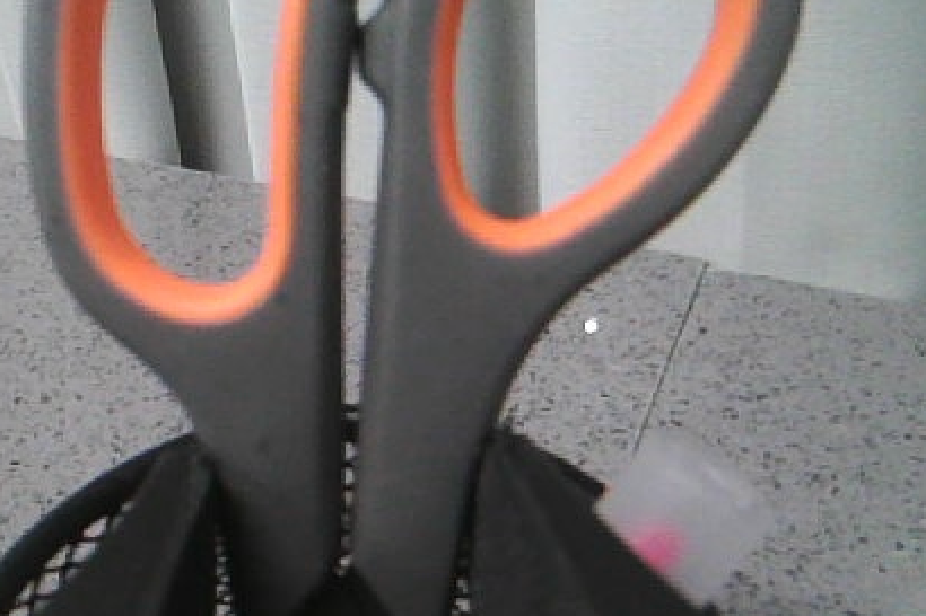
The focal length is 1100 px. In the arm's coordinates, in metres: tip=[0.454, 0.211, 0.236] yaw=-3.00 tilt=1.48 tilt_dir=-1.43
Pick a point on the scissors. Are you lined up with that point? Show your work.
Scissors: at (468, 280)
Where the gripper would land, going straight down: (355, 525)
Offset right in the image ≈ 0.013 m
Offset up in the image ≈ -0.006 m, ignoring height (the point only appears above the landing spot because of the viewpoint)
Image right, in the arm's axes = (cos(yaw), sin(yaw)) = (cos(-3.00), sin(-3.00)) = (-0.990, -0.141)
Image up, in the arm's axes = (-sin(yaw), cos(yaw)) = (0.141, -0.990)
Move = offset right × image right + offset up × image up = 0.013 × (-0.990, -0.141) + (-0.006) × (0.141, -0.990) = (-0.014, 0.004) m
Target = tip + move = (0.454, 0.211) + (-0.014, 0.004) = (0.440, 0.215) m
Length of the move = √((-0.014)² + 0.004²) = 0.015 m
Lined up (within 0.02 m)? 0.015 < 0.02, so yes
